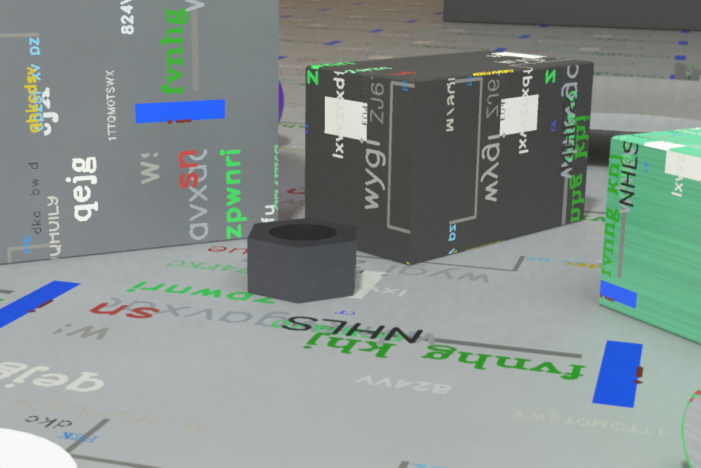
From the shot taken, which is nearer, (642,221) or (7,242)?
(642,221)

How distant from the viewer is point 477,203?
480mm

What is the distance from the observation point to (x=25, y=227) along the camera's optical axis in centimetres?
45.0

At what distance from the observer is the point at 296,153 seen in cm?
68.8

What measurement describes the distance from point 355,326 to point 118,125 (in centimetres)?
13.8

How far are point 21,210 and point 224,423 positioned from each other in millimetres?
178

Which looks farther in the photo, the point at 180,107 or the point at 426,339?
the point at 180,107

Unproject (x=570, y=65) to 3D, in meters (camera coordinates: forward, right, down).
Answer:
(0.506, 0.096, -0.073)

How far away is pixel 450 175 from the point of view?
464 millimetres

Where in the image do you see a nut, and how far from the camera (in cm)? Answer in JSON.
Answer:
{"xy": [301, 259], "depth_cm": 40.6}

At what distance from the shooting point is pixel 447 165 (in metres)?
0.462

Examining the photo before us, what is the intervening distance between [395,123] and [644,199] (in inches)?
4.22

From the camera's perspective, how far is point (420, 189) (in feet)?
1.489

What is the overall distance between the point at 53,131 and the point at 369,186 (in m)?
0.125

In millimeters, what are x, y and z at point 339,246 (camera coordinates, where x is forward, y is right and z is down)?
(412, -4, 5)

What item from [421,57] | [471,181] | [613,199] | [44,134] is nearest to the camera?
[613,199]

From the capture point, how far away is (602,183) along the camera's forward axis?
2.034ft

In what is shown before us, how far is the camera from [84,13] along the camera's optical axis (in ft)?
1.449
